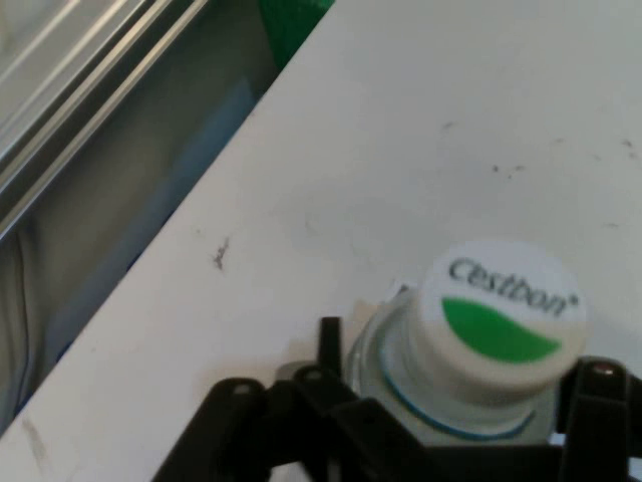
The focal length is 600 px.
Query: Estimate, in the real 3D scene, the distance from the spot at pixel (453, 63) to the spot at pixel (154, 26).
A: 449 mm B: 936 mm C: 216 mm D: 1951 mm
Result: C
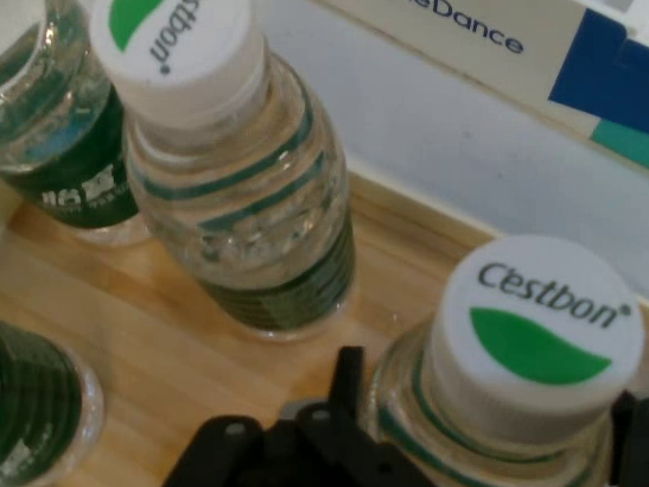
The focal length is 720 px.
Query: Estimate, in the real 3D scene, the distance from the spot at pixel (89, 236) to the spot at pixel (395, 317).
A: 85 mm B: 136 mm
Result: B
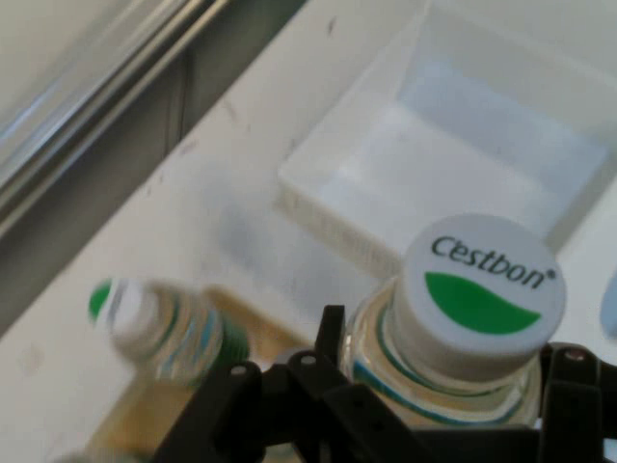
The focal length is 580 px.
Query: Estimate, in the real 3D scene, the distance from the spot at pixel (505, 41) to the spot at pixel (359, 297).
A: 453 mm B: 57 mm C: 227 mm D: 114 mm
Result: C
